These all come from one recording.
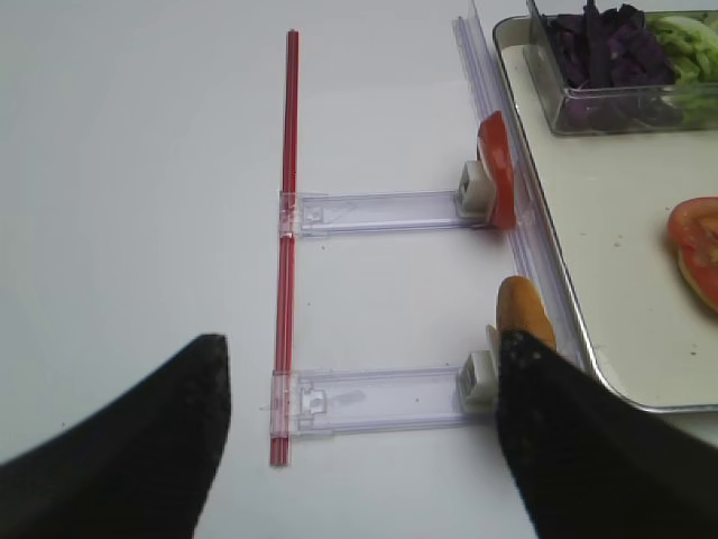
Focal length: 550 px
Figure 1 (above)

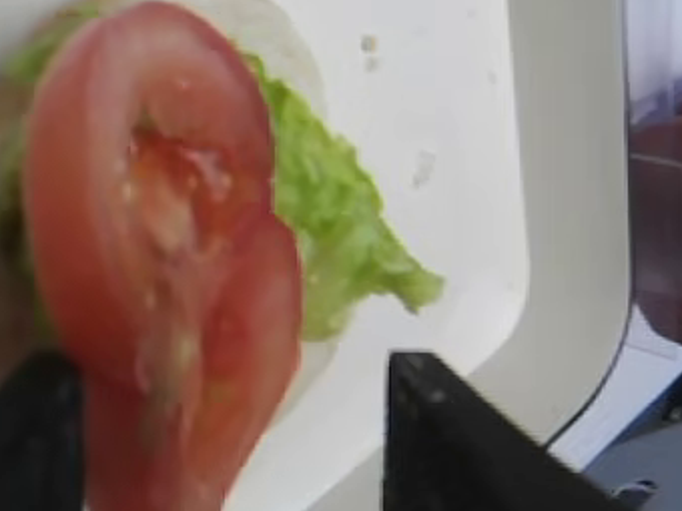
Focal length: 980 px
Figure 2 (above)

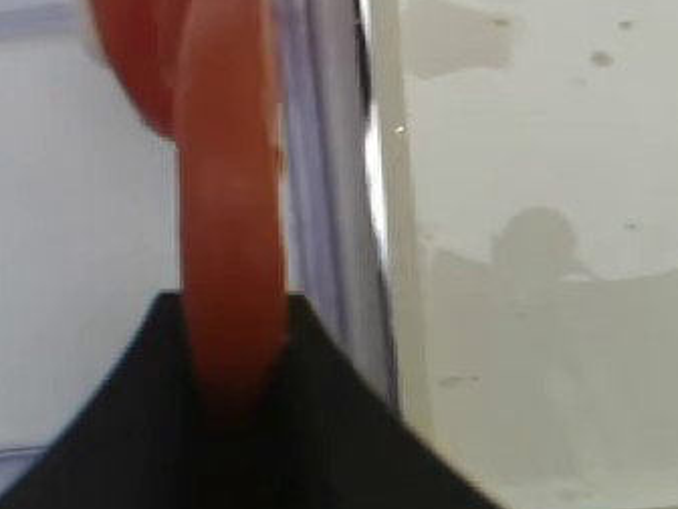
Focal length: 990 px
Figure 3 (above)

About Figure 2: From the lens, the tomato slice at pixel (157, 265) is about 11.8 cm away.
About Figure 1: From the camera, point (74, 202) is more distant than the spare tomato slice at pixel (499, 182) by 6.1 cm.
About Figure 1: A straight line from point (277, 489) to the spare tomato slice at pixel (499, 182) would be 22.9 cm long.
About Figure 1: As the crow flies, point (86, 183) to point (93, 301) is 10.8 cm.
